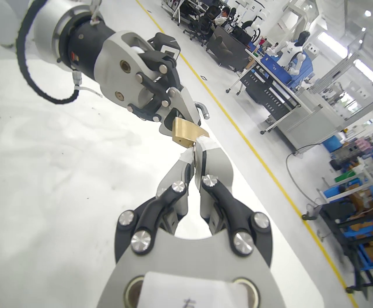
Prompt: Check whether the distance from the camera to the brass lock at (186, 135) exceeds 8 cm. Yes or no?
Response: Yes

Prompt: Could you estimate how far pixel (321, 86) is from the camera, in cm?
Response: 207.1 cm

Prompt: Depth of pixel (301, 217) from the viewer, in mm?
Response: 1671 mm

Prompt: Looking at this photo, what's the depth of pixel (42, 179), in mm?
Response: 223 mm

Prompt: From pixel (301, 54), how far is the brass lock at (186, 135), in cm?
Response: 352.0 cm

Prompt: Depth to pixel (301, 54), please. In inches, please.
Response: 95.0 in

